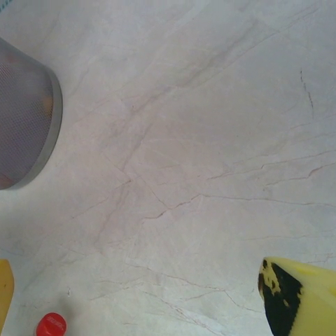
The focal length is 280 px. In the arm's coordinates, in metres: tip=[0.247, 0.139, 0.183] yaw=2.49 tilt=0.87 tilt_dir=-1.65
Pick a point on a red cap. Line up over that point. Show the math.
Red cap: at (52, 325)
Going straight down, the gripper lands at: (245, 249)
Error right in the image ≈ -0.207 m
Error up in the image ≈ -0.083 m
Image right, in the arm's axes = (cos(yaw), sin(yaw)) = (cos(2.49), sin(2.49)) = (-0.795, 0.606)
Image up, in the arm's axes = (-sin(yaw), cos(yaw)) = (-0.606, -0.795)
Move = error right · image right + error up · image up = -0.207 · (-0.795, 0.606) + (-0.083) · (-0.606, -0.795) = (0.215, -0.059) m
New position = tip + move = (0.247, 0.139) + (0.215, -0.059) = (0.462, 0.080) m
Distance to move = √(0.215² + (-0.059)²) = 0.223 m
Lined up before moving (within 0.02 m)? 0.223 ≥ 0.02, so no
